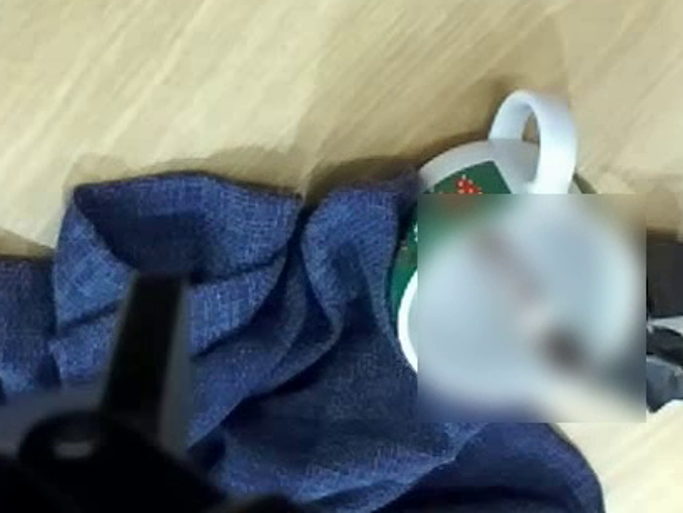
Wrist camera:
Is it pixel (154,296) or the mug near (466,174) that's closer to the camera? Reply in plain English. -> Pixel (154,296) sits closer.
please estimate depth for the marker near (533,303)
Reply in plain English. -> The camera is 615 mm from the marker near (533,303).
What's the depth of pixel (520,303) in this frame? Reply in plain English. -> It's 615 mm away.
